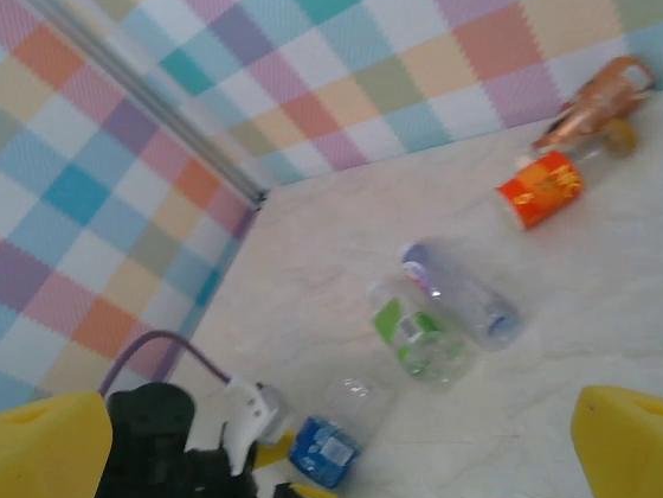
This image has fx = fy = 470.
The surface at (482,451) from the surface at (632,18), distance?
0.482 m.
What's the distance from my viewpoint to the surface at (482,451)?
0.427 m.
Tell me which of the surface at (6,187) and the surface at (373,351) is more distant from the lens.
The surface at (6,187).
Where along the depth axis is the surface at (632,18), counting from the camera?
0.498 m.
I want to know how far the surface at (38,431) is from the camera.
0.074 m.
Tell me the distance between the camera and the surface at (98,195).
0.854 m.
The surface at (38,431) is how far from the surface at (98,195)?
0.879 m.
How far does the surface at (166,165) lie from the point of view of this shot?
0.957 m.
